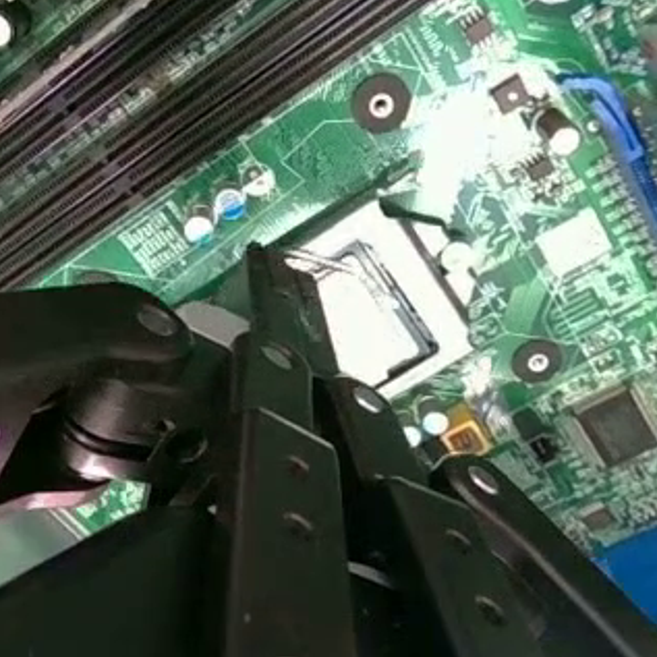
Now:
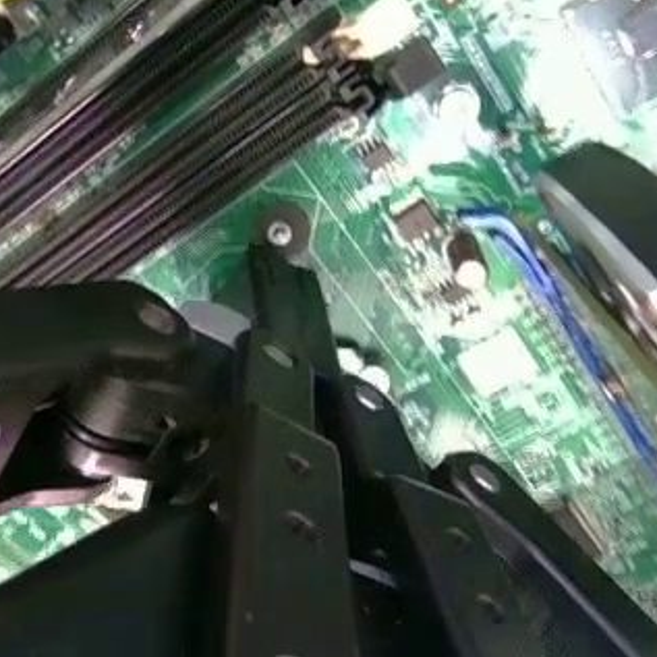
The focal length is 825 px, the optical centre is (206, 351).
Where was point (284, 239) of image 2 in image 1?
[385, 112]
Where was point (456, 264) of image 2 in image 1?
[549, 134]
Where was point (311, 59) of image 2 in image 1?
out of view
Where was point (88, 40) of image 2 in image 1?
out of view
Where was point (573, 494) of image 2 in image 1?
[634, 380]
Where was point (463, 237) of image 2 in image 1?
[553, 112]
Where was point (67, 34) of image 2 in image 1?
out of view
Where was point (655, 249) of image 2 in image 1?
out of view
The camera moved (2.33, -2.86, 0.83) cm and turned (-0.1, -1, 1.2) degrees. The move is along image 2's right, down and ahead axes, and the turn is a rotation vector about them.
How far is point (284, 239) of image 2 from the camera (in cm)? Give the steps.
In image 1: (385, 112)
Lens distortion: small
Corrected for the turn = (385, 112) rotated by (0.1, 1, -1.2) degrees = (395, 106)
Shift in y = 106 − 239 = -133 px
Pixels from centre = 106 − 351 = -245 px
Depth = (focal length × move down − pixels from centre × move ahead) ÷ shift = (825 × (-2.86) − (-245) × 0.83) ÷ (-133) = (-2359.5 − (-203.35)) ÷ (-133) = -2156.15 ÷ (-133) = 16.2 cm
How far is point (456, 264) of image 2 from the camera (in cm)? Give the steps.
In image 1: (549, 134)
Lens distortion: small
Corrected for the turn = (549, 134) rotated by (0.1, 1, -1.2) degrees = (561, 123)
Shift in y = 123 − 264 = -141 px
Pixels from centre = 123 − 351 = -228 px
Depth = (focal length × move down − pixels from centre × move ahead) ÷ shift = (825 × (-2.86) − (-228) × 0.83) ÷ (-141) = (-2359.5 − (-189.24)) ÷ (-141) = -2170.26 ÷ (-141) = 15.4 cm
